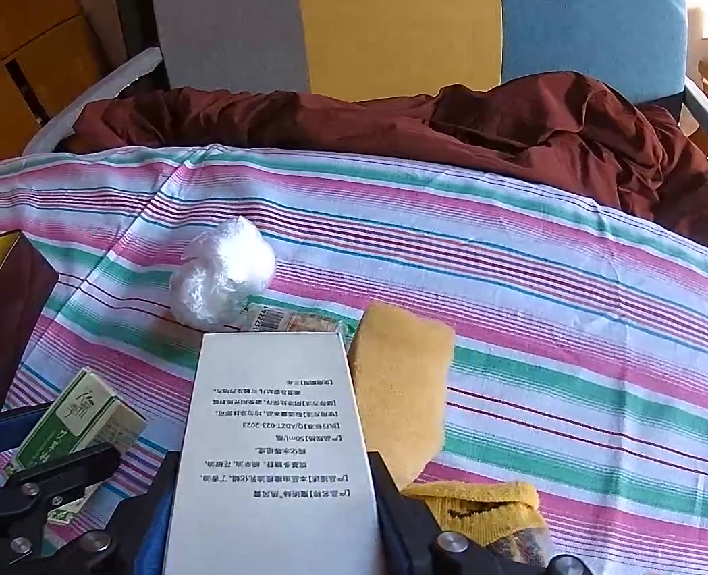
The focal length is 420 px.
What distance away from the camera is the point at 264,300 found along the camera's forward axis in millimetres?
236

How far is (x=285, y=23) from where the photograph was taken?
714 mm

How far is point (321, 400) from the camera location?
4.58 inches

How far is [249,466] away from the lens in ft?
0.302

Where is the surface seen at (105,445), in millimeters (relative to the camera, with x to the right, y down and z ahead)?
(-103, 65, 142)

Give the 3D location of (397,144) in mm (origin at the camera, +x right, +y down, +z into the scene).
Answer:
(39, -117, 326)

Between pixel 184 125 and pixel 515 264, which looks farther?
pixel 184 125

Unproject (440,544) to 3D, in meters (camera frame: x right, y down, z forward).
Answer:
(0.020, 0.050, 0.071)

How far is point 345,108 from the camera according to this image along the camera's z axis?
34.0cm

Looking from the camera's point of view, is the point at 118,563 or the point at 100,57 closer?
the point at 118,563

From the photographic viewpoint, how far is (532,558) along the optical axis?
0.348 feet

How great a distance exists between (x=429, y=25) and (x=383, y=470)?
77.3 centimetres

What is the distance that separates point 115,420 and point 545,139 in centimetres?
41.7

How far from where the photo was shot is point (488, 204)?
0.279 metres

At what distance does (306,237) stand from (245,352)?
0.146 meters

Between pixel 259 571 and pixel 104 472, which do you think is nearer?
pixel 259 571

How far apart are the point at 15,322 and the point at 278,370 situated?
22.8cm

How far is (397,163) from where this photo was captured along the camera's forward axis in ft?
1.034

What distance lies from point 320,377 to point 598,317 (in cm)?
18.4

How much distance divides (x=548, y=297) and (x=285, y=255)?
0.533 feet

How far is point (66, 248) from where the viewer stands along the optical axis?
0.946 feet

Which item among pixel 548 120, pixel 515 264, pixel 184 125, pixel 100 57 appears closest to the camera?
pixel 515 264

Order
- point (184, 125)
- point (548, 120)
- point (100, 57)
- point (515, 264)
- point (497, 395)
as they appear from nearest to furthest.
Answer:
point (497, 395) → point (515, 264) → point (548, 120) → point (184, 125) → point (100, 57)
